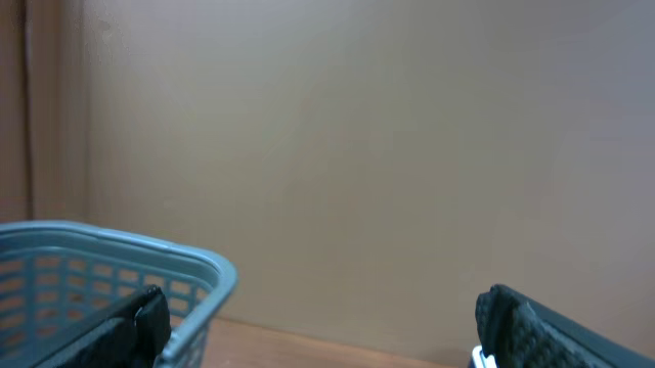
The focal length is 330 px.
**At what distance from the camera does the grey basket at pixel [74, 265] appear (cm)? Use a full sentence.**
The range from the camera to the grey basket at pixel [74, 265] is 40.6 cm.

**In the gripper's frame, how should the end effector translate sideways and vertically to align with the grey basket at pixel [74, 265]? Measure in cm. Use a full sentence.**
The in-plane displacement from the gripper axis to the grey basket at pixel [74, 265] amounts to 31.4 cm to the left and 19.6 cm down.

